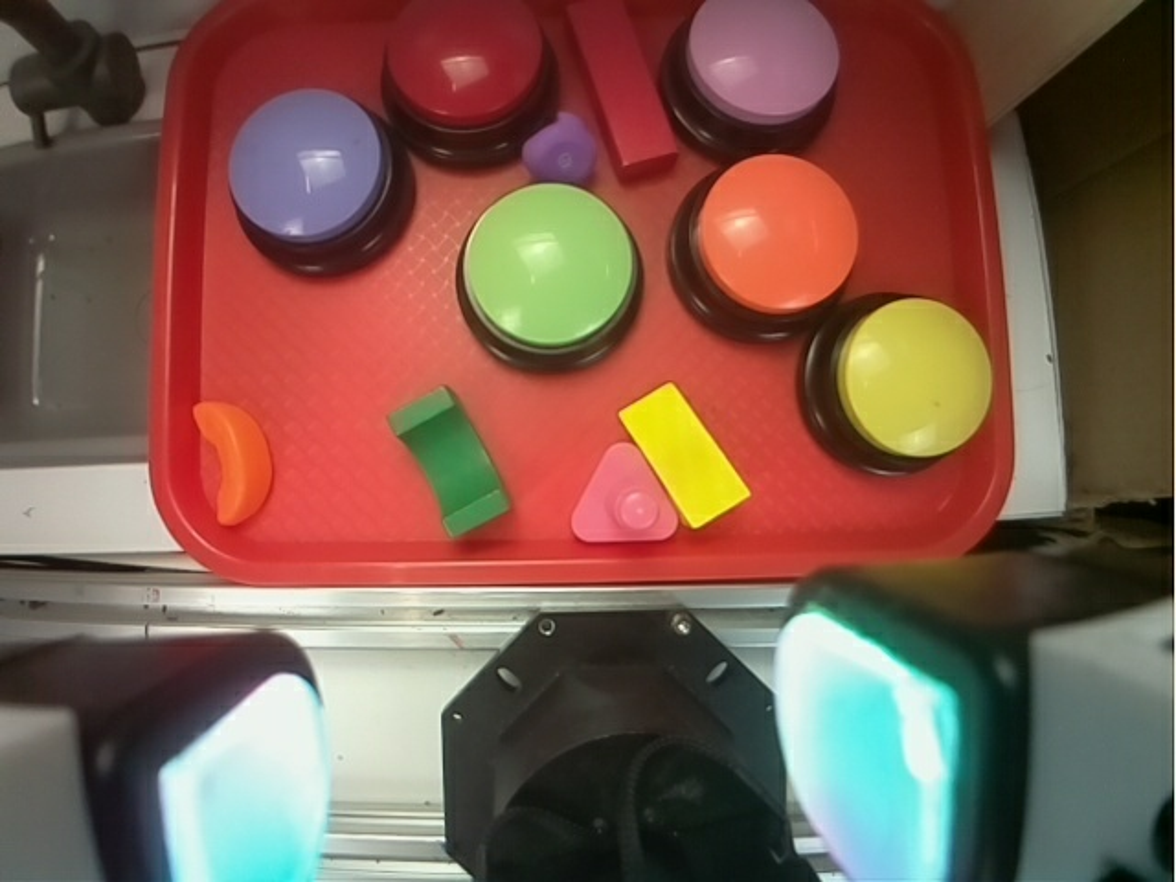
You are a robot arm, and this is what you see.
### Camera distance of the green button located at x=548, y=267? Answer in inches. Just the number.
10.0

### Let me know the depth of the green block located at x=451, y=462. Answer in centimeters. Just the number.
26.2

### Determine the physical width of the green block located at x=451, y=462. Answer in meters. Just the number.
0.028

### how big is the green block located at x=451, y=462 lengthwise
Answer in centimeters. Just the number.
5.9

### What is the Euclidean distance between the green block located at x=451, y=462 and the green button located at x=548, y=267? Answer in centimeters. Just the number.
9.2

